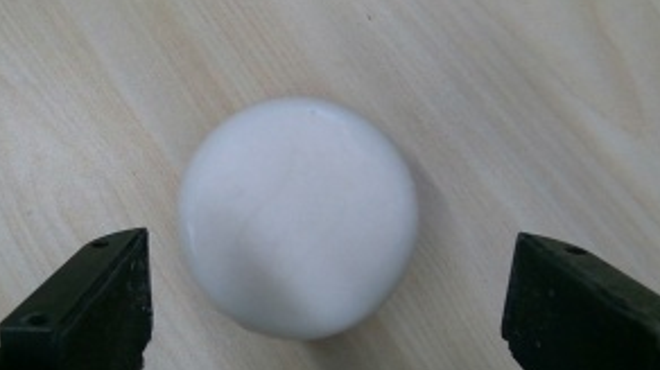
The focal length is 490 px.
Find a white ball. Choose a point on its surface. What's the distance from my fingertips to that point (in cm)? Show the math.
Where the fingertips would meet: pixel (317, 258), depth: about 11.2 cm
White ball: pixel (299, 228), depth: about 12.5 cm
Ahead = object depth - fingertip depth = 12.5 - 11.2 = 1.3 cm
Right of the fingertips: about -0.4 cm
Down from the fingertips: about -0.7 cm
Total distance = sqrt(ahead^2 + right^2 + down^2) = sqrt(1.3^2 + (-0.4)^2 + (-0.7)^2) = 1.5 cm
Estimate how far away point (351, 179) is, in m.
0.125
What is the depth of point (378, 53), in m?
0.160
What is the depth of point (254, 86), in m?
0.161
